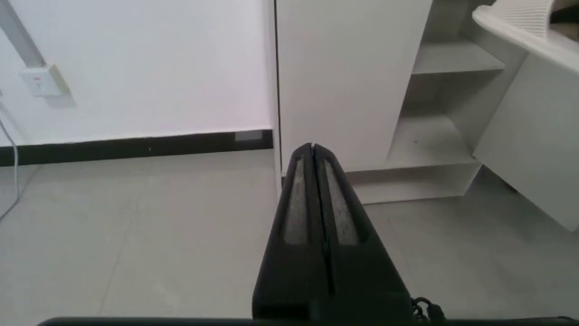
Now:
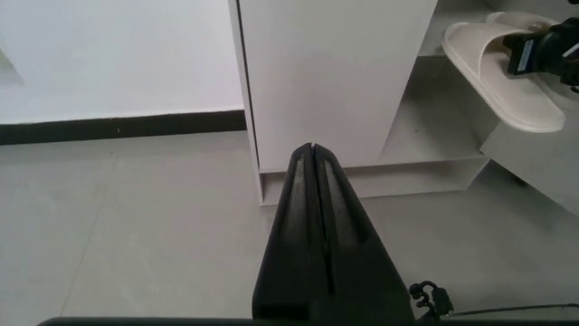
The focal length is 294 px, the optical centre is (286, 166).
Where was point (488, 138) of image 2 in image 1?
[478, 143]
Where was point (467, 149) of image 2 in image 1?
[461, 155]
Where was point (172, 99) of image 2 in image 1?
[200, 120]
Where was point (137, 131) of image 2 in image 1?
[167, 150]
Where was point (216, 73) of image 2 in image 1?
[241, 97]
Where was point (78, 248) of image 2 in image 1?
[116, 250]
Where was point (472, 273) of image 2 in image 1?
[476, 265]
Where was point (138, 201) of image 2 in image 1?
[170, 209]
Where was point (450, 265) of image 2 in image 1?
[455, 259]
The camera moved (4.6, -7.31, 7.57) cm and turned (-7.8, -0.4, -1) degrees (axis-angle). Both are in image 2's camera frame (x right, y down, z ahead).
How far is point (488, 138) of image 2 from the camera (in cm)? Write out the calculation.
Same point in image 1: (478, 143)
Lens distortion: small
Corrected for the turn = (478, 143) rotated by (7.8, 0.4, 1) degrees = (485, 105)
Shift in y = 105 - 138 = -33 px
Pixels from centre = 105 - 166 = -61 px
Depth = (focal length × move down - pixels from centre × move ahead) / shift = (294 × (-7.31) - (-61) × 7.57) / (-33) = (-2149.14 - (-461.77)) / (-33) = -1687.37 / (-33) = 51.1 cm
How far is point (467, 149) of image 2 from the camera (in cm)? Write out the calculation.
Same point in image 1: (461, 155)
Lens distortion: small
Corrected for the turn = (461, 155) rotated by (7.8, 0.4, 1) degrees = (467, 117)
Shift in y = 117 - 149 = -32 px
Pixels from centre = 117 - 166 = -49 px
Depth = (focal length × move down - pixels from centre × move ahead) / shift = (294 × (-7.31) - (-49) × 7.57) / (-32) = (-2149.14 - (-370.93)) / (-32) = -1778.21 / (-32) = 55.6 cm
